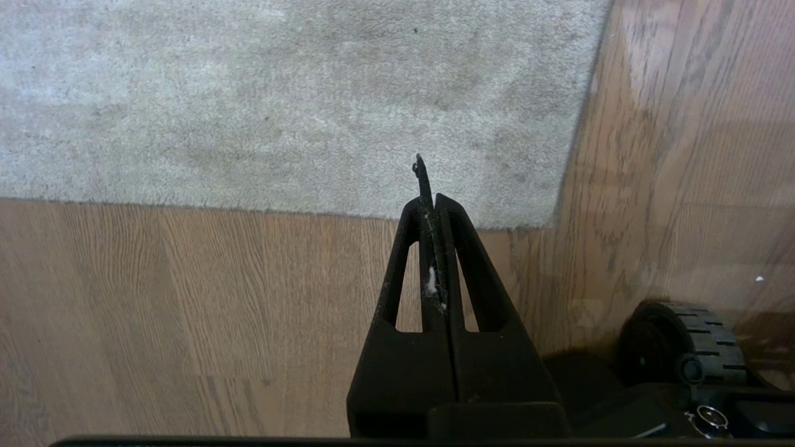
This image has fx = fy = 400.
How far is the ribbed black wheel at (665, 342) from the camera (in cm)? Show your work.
Real size ≈ 14.0 cm
Endpoints: (619, 342), (737, 343)
Size in pixels = sqrt((737 - 619)^2 + (343 - 342)^2) = 118 px
Depth = focal length * real size / size in pixels = 400 * 14.0 / 118 = 47.5 cm
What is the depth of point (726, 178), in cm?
45.7
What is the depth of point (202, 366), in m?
0.611
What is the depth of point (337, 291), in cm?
53.9
